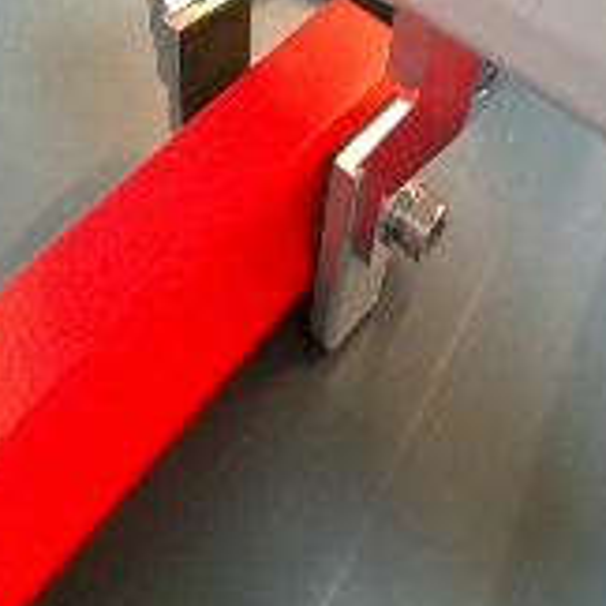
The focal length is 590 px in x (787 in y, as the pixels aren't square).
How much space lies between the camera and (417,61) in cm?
11.3

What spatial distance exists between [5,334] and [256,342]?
5.3cm

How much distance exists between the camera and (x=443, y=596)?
117 millimetres

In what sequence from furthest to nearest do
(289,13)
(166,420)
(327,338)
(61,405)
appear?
(289,13), (327,338), (166,420), (61,405)

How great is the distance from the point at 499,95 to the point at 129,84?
11.6cm

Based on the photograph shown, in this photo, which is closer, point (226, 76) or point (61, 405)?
point (61, 405)

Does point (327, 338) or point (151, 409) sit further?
point (327, 338)

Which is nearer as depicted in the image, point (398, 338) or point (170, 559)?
point (170, 559)

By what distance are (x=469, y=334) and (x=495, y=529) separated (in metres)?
0.038

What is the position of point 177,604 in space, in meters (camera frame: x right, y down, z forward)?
(-0.025, 0.045, 0.111)

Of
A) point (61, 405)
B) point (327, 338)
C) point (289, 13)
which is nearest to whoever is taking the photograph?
point (61, 405)

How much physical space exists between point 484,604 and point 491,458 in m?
0.025

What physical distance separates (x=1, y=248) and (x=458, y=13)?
0.127 m

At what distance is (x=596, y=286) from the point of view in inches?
6.26

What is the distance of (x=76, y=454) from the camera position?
0.096 metres

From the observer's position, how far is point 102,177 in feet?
0.539

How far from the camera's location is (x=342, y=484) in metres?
0.127

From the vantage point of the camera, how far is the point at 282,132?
12.2 centimetres

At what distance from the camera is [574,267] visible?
162 mm

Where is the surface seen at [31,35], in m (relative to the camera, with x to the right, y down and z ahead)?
(-0.092, -0.069, 0.194)

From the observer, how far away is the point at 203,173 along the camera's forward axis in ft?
0.378

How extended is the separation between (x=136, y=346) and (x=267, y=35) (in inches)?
4.95

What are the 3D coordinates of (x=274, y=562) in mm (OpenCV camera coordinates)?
(-6, 40, 117)
